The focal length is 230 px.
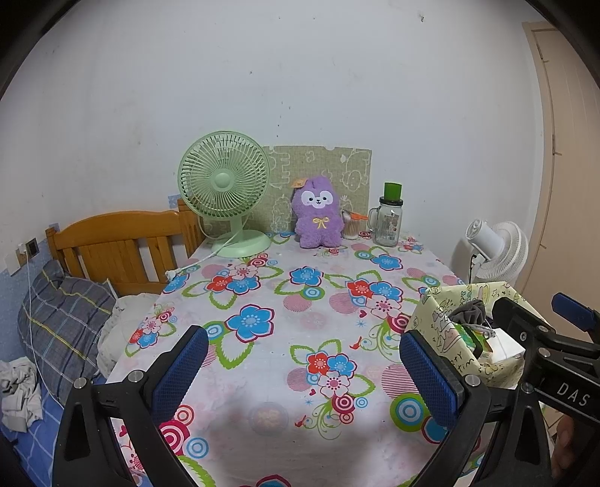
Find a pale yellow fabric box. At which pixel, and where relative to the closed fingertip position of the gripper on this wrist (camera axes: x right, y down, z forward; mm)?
[439, 322], offset (167, 39, 109)

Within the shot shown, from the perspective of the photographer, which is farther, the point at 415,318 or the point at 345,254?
the point at 345,254

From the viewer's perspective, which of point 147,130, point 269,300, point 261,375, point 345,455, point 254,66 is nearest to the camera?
point 345,455

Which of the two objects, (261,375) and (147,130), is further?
(147,130)

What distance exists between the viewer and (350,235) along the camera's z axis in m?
0.719

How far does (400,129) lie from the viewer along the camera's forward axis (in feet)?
2.104

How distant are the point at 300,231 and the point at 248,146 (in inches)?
11.05

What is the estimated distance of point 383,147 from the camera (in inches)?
26.43

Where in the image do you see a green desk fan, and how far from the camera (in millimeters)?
[225,187], 477 millimeters

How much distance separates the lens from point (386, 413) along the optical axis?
222mm

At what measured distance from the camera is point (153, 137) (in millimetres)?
585

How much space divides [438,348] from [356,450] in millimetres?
152

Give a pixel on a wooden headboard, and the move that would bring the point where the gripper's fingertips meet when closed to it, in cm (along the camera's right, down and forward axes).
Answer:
(120, 247), offset (-72.3, -9.1, 57.5)

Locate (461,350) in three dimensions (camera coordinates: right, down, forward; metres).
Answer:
(0.169, 0.095, 0.191)

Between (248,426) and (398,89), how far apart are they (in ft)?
3.093

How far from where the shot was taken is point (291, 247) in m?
0.659

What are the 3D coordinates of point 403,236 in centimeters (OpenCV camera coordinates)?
(35.0, -8.7, 74.9)

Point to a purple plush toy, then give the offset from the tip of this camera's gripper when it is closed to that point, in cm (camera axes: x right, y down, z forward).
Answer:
[318,219], offset (4.3, -15.2, 50.4)

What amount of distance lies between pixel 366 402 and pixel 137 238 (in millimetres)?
872

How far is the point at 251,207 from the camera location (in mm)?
550

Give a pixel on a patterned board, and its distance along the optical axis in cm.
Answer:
(338, 169), 70.1 cm

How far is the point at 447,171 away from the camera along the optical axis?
27.92 inches

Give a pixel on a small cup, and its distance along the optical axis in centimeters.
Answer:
[351,227], 70.1 centimeters
